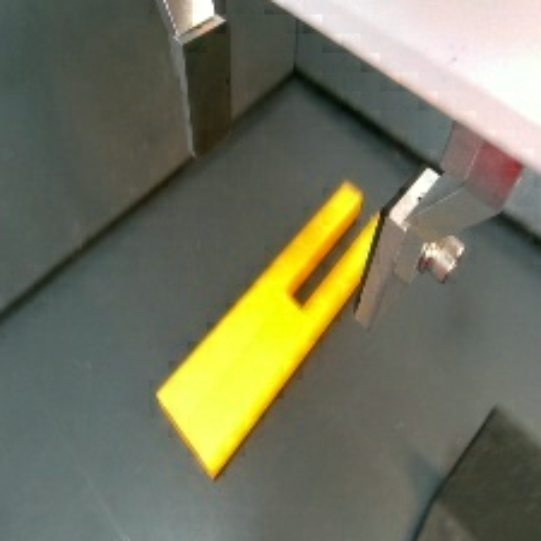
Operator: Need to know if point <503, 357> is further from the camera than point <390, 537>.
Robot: yes
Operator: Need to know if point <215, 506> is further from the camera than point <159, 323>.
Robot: no
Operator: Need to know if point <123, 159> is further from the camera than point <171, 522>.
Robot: yes
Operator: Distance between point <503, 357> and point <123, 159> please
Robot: 9.3 inches
